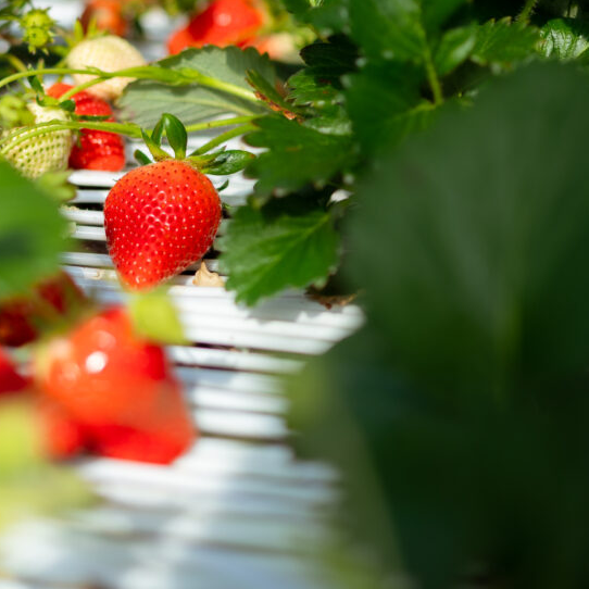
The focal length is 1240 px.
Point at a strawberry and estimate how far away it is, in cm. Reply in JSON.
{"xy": [114, 392], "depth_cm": 27.3}
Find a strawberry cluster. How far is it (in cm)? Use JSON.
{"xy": [60, 390], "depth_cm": 27.5}
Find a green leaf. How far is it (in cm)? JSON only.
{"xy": [510, 237], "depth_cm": 25.0}
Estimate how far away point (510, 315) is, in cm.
24.8
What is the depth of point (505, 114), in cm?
25.6
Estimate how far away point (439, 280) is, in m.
0.249
